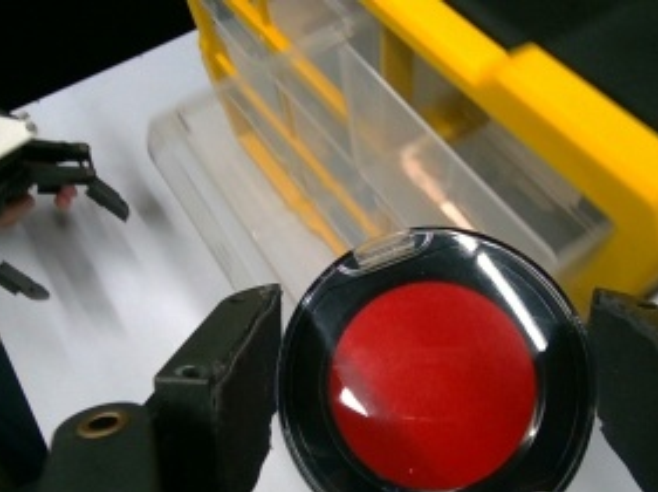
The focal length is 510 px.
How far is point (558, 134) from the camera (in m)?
0.143
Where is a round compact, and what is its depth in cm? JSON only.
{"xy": [436, 385], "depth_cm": 8.3}
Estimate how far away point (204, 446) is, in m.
0.065
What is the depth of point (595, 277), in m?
0.166
